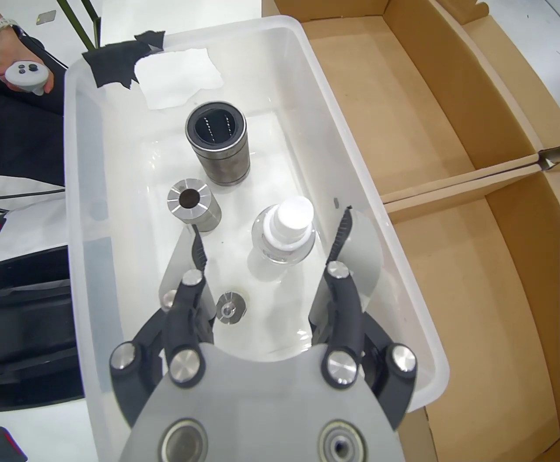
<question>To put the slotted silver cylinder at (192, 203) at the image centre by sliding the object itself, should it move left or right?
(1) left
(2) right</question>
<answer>2</answer>
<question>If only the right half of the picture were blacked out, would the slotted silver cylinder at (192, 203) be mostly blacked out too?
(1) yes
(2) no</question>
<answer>2</answer>
